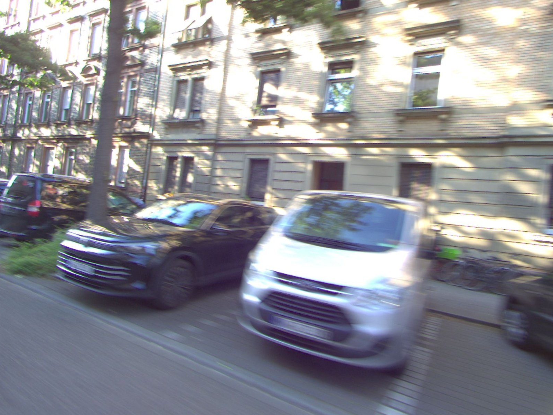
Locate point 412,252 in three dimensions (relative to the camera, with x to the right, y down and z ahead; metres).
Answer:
(1.50, 0.48, 3.72)

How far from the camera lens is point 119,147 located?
17.8 metres

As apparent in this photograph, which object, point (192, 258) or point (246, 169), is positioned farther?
point (246, 169)

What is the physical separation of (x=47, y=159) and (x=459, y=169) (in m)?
23.1

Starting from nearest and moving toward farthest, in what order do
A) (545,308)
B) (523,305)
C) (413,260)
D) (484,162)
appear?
(413,260) < (545,308) < (523,305) < (484,162)

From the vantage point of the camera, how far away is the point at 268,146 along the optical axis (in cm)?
1338

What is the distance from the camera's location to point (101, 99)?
6976mm

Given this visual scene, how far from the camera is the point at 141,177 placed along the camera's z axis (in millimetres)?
16700

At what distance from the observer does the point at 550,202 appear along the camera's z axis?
8907mm

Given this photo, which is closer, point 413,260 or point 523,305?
point 413,260

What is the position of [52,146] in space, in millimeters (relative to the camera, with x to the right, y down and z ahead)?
(-13753, -3596, 21223)

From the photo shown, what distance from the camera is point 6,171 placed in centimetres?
2356

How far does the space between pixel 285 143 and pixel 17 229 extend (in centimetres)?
849

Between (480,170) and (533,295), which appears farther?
(480,170)

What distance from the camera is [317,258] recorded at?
3492mm

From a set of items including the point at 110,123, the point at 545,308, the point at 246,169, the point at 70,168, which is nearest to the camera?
the point at 545,308

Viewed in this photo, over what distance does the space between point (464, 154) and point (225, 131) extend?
9.06 metres

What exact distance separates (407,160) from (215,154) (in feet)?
25.7

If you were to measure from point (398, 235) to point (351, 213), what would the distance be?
792mm

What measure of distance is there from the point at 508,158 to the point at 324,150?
217 inches

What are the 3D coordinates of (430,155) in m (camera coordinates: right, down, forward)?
(4.73, -1.54, 10.44)

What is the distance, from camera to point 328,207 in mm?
5560

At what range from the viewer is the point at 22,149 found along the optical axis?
22.9 m
